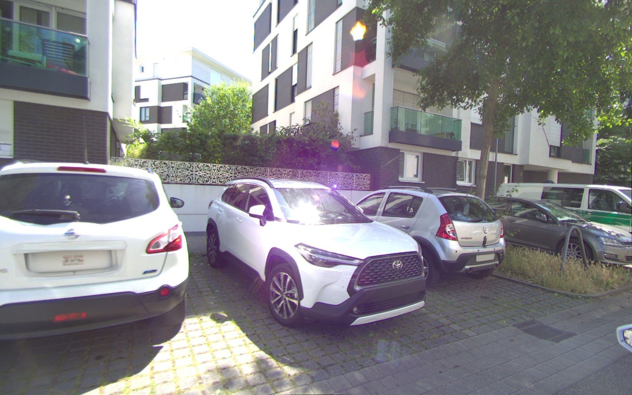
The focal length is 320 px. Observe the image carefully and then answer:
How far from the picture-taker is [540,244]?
7926 millimetres

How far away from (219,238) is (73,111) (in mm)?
5772

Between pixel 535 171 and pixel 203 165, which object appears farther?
pixel 535 171

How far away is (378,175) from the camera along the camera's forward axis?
12.9m

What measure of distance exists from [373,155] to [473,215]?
793 cm

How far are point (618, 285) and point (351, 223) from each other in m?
5.24

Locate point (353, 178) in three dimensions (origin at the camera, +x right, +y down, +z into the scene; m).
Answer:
(1.54, -0.91, 14.26)

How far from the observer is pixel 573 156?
67.5 feet

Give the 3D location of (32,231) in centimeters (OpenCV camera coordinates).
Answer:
(-207, 22, 235)

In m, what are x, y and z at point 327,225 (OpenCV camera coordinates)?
(0.11, 0.30, 3.85)

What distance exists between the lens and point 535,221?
8078 millimetres

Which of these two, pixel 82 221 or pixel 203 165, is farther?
pixel 203 165

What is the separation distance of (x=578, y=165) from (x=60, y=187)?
26.4 metres

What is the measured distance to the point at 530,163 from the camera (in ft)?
59.6

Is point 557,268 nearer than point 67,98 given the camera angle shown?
Yes

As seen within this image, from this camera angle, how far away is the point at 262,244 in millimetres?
3988

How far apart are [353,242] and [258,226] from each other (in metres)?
1.36

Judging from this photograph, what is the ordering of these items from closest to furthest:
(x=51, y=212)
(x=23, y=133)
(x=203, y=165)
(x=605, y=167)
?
1. (x=51, y=212)
2. (x=23, y=133)
3. (x=203, y=165)
4. (x=605, y=167)

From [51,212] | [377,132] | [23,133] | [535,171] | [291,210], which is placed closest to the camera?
[51,212]

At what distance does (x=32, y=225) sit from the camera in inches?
94.0

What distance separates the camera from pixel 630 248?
693 cm

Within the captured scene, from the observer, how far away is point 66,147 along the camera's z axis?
312 inches

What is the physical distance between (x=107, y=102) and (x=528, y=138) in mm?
18653
